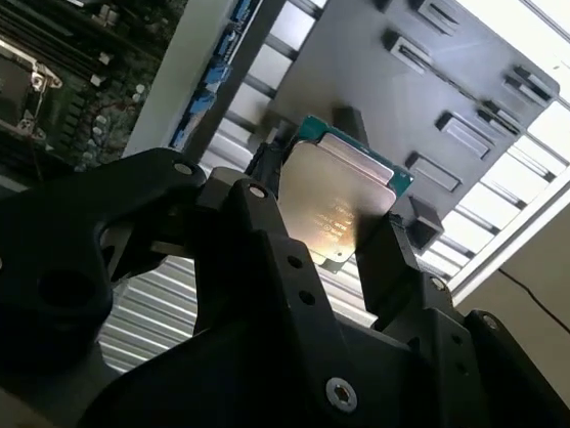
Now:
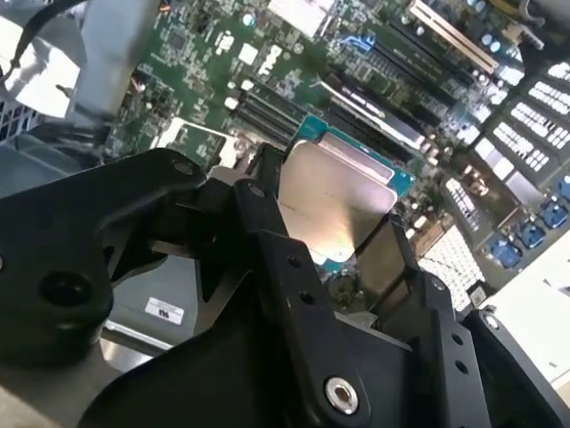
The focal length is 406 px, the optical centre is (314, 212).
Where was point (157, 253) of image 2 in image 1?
on the gripper
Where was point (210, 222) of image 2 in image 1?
on the gripper
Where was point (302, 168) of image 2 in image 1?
moved
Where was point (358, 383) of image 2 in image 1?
on the gripper
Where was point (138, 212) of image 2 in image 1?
on the gripper
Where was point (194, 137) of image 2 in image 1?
out of view
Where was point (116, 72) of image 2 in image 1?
out of view
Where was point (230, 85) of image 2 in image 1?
out of view
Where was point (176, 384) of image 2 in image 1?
on the gripper
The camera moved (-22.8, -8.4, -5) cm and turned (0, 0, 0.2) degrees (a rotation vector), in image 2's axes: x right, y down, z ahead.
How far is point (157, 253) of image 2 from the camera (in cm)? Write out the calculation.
Match in image 1: it moves with the camera, so can't triangulate
Estimated depth ≈ 9.8 cm
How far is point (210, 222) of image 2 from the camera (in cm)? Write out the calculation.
Match in image 1: it moves with the camera, so can't triangulate
Estimated depth ≈ 10.4 cm
